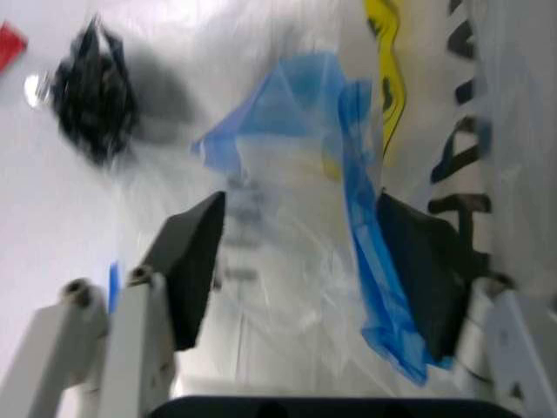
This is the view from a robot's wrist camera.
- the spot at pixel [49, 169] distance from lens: 235 millimetres
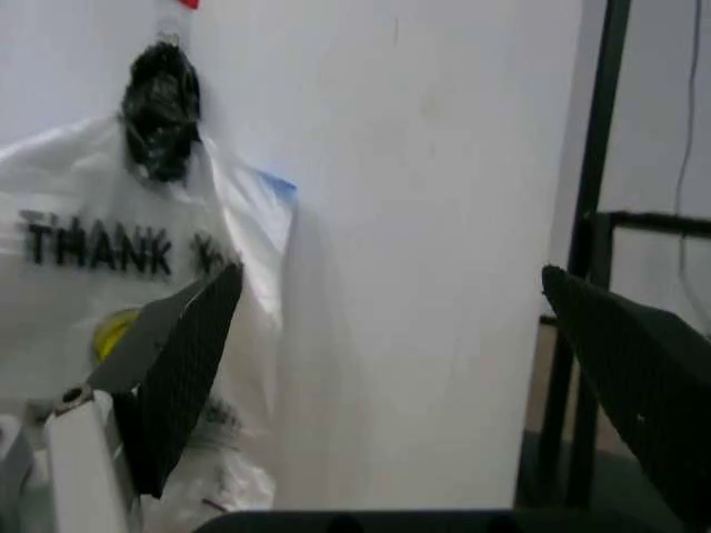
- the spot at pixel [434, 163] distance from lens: 461 millimetres
